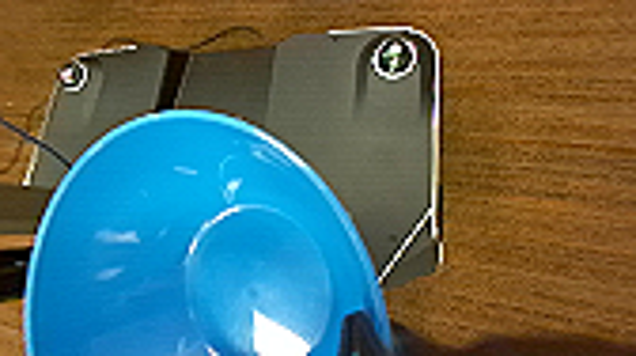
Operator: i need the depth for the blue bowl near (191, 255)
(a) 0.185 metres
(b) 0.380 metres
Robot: a
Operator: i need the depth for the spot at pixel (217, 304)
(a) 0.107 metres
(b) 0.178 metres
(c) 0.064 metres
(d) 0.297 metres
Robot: b
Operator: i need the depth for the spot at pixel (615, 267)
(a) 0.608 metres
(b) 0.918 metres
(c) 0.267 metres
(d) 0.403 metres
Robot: a
